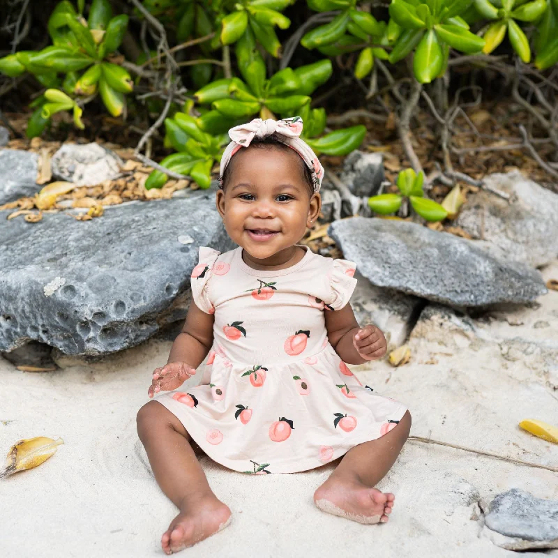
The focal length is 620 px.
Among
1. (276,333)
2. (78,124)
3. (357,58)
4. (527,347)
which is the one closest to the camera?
(276,333)

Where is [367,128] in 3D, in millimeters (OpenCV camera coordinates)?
(588, -993, 4117)

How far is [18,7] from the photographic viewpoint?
413 centimetres

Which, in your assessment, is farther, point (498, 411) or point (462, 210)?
point (462, 210)

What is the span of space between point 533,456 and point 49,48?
9.08ft

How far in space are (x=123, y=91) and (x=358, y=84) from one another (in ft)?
5.58

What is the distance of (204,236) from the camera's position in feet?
8.64

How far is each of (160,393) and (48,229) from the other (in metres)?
0.94

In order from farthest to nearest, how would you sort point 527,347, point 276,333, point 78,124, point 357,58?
1. point 357,58
2. point 78,124
3. point 527,347
4. point 276,333

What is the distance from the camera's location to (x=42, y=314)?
234 cm

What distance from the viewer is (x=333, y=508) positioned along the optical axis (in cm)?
176

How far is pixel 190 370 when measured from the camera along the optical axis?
1.99 meters

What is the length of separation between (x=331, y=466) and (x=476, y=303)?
1114 millimetres

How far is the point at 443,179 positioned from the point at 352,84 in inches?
48.3

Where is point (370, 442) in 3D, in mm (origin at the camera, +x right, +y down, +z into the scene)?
(289, 516, 1966)

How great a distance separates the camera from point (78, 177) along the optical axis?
127 inches

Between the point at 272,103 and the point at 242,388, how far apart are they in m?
1.46

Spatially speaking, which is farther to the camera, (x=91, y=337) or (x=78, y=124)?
(x=78, y=124)

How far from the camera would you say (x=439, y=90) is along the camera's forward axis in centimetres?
364

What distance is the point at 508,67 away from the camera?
3566 millimetres

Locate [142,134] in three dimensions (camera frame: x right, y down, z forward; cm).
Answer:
(-82, -87, 375)

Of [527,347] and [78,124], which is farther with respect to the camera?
[78,124]

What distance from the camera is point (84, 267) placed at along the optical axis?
243 centimetres
